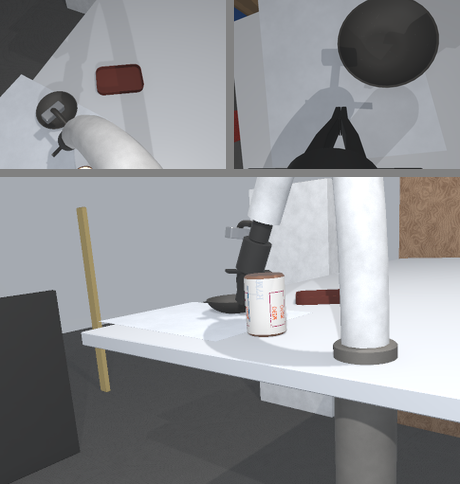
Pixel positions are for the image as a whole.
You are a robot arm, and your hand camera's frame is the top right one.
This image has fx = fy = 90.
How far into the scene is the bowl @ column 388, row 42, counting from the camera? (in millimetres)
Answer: The depth is 164 mm.
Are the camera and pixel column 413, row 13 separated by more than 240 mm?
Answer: no
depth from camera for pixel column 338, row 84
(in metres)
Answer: I'd say 0.174 m.
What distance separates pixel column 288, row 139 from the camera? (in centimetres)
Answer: I'd say 17.9 cm.
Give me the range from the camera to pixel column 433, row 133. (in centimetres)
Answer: Maybe 14.6 cm.
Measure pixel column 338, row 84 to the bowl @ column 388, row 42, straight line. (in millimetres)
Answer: It comes to 116 mm.
